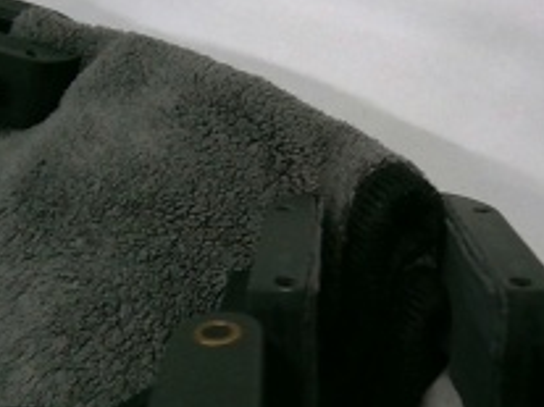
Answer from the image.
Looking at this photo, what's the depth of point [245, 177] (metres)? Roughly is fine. approx. 0.10 m
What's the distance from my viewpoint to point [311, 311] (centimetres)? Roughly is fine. approx. 7 cm
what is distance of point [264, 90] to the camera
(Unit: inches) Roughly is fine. approx. 4 in
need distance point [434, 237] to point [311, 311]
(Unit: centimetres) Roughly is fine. approx. 3 cm
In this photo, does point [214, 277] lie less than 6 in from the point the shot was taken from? yep
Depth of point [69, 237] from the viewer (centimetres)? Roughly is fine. approx. 12 cm
